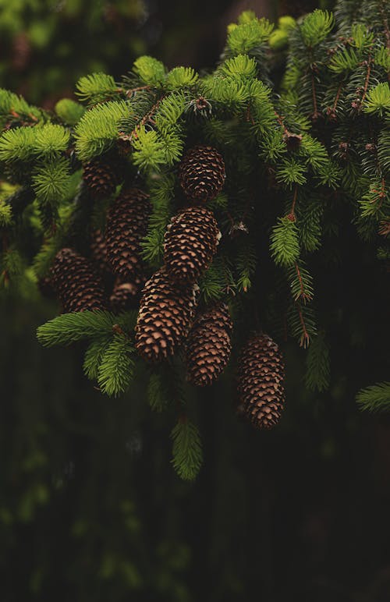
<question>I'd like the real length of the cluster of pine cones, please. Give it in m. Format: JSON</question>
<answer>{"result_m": 0.356}</answer>
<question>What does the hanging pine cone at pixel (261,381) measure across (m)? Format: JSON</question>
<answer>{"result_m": 0.051}</answer>
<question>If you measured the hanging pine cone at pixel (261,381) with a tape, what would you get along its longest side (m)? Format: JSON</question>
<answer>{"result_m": 0.106}</answer>
